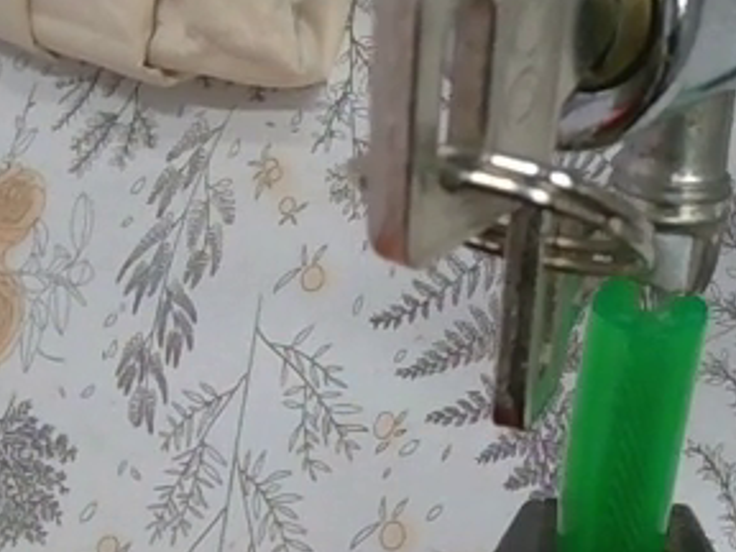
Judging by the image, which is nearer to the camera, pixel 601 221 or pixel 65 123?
pixel 601 221

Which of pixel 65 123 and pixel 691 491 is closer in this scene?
pixel 691 491

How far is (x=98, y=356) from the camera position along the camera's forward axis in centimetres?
39.4

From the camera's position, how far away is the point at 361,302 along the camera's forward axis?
1.178ft

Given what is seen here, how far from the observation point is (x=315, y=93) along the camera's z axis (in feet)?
1.279

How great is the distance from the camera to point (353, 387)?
13.84 inches

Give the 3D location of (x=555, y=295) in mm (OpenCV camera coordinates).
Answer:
(15, 1, 85)

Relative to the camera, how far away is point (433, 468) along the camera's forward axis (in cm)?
33.2

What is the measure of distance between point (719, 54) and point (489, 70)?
0.70 inches

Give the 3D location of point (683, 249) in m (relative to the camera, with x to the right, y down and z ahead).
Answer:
(0.027, -0.002, 0.090)

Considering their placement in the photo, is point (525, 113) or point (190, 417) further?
point (190, 417)

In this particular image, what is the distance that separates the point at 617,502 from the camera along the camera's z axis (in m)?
0.104

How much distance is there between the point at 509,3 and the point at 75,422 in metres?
0.344

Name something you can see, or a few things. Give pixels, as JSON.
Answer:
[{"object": "green cable", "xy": [635, 387]}]

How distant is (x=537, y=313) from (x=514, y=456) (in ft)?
0.810

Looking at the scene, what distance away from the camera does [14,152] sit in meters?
0.434

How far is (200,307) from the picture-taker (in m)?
0.383

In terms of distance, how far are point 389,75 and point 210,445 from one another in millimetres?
310
